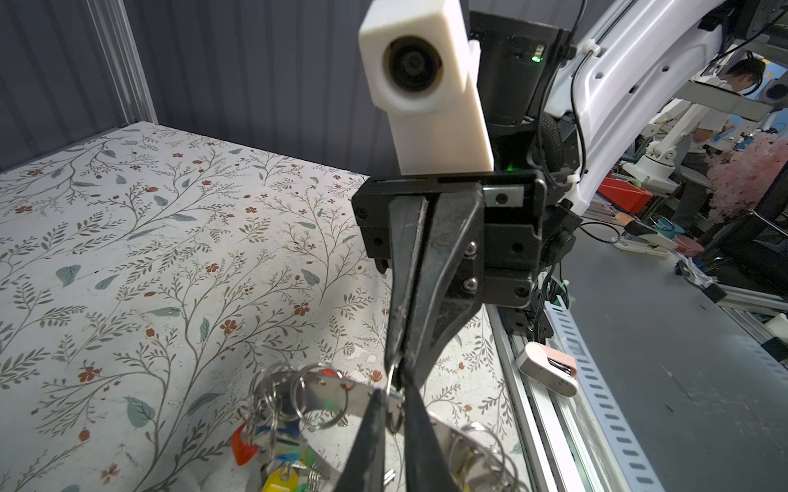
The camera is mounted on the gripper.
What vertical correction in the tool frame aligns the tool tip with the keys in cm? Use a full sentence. To line the gripper up with the keys in its own frame, it must move 14.9 cm down.
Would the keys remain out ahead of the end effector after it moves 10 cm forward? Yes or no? no
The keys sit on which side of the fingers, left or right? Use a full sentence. Horizontally, the keys are offset from the gripper to the left.
